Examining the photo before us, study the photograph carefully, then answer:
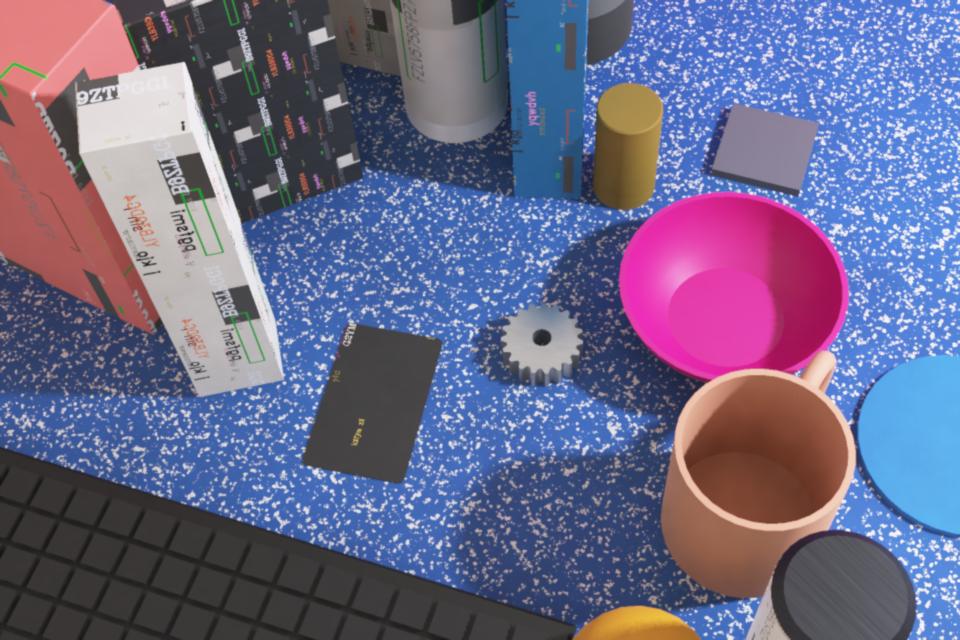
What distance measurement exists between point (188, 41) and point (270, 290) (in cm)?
15.6

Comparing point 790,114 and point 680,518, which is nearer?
point 680,518

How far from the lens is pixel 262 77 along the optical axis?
0.662 m

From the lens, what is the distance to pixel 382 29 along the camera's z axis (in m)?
0.768

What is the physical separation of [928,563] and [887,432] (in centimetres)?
6.9

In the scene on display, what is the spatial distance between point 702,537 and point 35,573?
0.316 m

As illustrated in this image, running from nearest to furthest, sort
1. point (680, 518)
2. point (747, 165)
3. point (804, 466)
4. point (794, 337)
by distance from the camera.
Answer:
point (680, 518) → point (804, 466) → point (794, 337) → point (747, 165)

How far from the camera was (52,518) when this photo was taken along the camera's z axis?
0.644 meters

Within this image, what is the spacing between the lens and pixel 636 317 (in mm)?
675

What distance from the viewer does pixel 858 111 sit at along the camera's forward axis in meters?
0.770

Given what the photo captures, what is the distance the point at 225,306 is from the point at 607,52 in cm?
30.5

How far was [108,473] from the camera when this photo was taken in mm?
671

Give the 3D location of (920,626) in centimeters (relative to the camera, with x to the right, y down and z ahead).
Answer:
(20.5, 14.3, 61.0)

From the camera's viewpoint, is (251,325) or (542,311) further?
(542,311)

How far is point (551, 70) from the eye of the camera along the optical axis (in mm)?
655

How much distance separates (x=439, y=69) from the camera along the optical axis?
0.718m

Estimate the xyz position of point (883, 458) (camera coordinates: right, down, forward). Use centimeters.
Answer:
(20.0, 6.9, 65.1)

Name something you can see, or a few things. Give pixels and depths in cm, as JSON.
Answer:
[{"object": "mug", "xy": [754, 474], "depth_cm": 64.9}, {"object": "bowl", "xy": [733, 286], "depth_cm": 70.7}]
